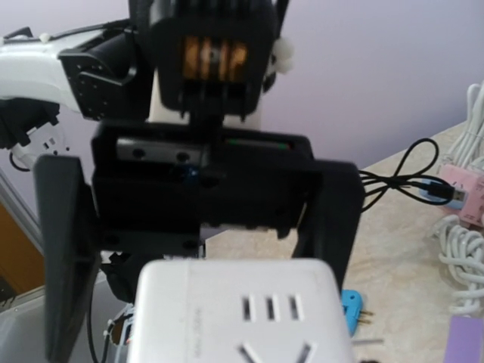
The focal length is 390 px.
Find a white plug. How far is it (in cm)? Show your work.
Position in the image: (206, 311)
Edges: (136, 311), (342, 311)
Size in pixels = 342 - 136 = 206 px
Physical size ≈ 5.5 cm
Depth = focal length * physical size / size in pixels = 390 * 5.5 / 206 = 10.4 cm
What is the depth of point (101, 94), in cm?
24.9
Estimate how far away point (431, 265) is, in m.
0.449
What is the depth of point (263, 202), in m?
0.176
